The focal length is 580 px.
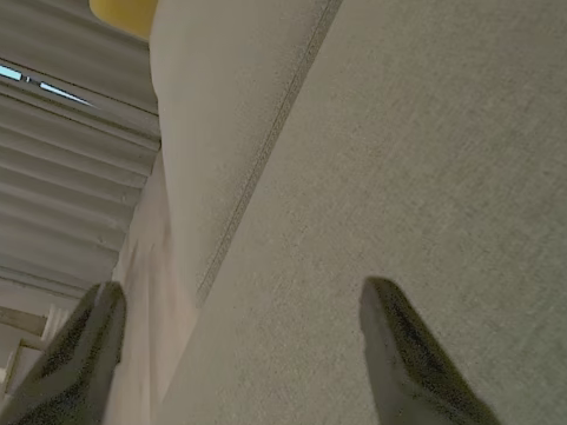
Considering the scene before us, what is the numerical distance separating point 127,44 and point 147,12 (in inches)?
37.34

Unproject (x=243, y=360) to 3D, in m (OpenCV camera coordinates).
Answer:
(-0.023, 0.084, 0.322)

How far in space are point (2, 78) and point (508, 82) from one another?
3.872 m

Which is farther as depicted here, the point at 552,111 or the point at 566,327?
the point at 552,111

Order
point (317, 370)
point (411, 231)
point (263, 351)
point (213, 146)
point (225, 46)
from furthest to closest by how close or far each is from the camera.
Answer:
point (225, 46), point (213, 146), point (263, 351), point (317, 370), point (411, 231)

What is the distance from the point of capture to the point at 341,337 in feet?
0.786

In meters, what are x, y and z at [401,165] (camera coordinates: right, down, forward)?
(0.048, -0.019, 0.244)

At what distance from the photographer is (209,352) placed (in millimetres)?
385

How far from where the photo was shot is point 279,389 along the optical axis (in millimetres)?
271

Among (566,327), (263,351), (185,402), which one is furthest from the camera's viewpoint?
(185,402)

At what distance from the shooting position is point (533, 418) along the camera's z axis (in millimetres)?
154

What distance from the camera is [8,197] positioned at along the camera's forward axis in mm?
3815

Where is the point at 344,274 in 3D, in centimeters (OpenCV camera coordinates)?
(2.6, 2.7, 25.4)

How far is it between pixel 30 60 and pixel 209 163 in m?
3.319

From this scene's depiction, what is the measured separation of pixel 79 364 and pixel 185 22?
1.291m

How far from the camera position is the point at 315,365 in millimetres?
249

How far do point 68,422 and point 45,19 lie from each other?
3.855 meters

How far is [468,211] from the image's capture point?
0.199m

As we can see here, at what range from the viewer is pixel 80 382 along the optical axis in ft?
0.260

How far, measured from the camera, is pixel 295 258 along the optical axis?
30.7 cm

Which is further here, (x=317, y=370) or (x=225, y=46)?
(x=225, y=46)

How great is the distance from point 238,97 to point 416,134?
1.440 ft

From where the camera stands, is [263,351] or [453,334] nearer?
[453,334]
